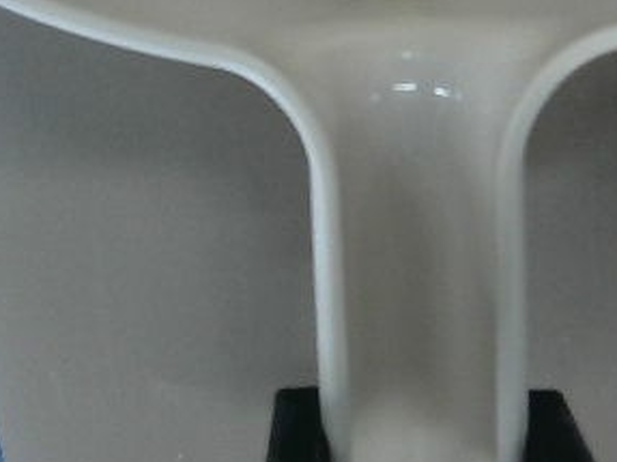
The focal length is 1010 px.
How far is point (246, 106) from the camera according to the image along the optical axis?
0.22 meters

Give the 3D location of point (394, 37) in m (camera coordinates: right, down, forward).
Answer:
(0.013, -0.030, 0.152)

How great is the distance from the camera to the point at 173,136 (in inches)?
8.95

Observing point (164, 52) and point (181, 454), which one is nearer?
point (164, 52)

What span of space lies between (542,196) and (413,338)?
7.6cm

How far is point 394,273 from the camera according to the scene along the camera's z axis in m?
0.16

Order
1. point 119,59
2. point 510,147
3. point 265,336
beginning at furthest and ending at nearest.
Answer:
point 265,336 > point 119,59 > point 510,147

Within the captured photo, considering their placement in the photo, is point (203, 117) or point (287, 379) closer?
point (203, 117)

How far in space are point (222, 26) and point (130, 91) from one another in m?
0.07

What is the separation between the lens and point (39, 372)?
254 millimetres

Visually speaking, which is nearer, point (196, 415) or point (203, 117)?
point (203, 117)

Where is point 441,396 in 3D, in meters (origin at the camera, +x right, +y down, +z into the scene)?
(0.021, 0.026, 0.158)

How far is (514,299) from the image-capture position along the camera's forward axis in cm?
14.5

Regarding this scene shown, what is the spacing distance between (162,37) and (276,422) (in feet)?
0.19

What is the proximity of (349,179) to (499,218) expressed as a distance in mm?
24

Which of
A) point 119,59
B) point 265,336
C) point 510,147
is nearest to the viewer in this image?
point 510,147

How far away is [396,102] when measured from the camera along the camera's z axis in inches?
6.09

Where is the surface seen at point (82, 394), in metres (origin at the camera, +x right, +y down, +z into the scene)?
(-0.056, 0.041, 0.254)

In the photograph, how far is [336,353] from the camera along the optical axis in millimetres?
149

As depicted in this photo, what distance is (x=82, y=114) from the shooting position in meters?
0.23

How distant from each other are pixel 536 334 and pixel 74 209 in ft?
0.37

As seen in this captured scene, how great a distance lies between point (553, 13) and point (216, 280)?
11.6 centimetres

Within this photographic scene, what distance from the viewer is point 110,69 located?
22.3cm
